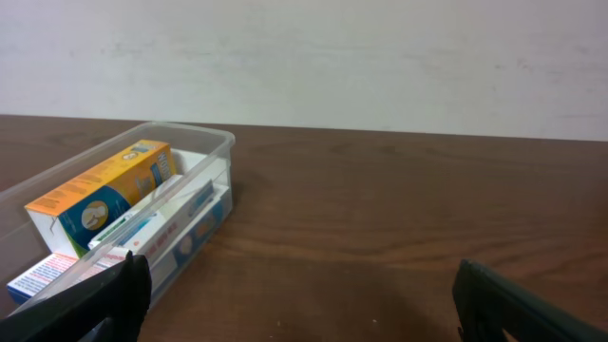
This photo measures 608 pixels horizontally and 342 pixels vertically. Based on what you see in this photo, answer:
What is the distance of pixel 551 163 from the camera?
0.500m

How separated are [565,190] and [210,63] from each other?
604mm

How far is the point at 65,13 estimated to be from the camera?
21.76 inches

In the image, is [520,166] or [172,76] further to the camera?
[172,76]

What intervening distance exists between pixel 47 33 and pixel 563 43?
0.907 m

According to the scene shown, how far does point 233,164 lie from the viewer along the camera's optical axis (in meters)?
0.492

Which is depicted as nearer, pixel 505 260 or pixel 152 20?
pixel 505 260

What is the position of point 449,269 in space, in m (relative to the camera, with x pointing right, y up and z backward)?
(0.151, -0.102, -0.312)

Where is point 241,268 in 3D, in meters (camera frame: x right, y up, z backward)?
(-0.060, -0.101, -0.313)

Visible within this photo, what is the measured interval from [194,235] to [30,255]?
0.140 meters

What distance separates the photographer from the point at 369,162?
49.9cm

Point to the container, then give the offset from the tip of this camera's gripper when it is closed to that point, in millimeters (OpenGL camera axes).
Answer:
(180, 128), offset (-144, 84, -273)

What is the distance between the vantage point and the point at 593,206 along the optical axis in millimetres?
401

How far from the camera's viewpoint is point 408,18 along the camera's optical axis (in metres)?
0.495

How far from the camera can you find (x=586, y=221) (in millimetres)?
377

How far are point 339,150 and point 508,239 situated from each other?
0.278 m

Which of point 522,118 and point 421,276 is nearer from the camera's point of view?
point 421,276

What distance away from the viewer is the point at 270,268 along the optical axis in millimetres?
313
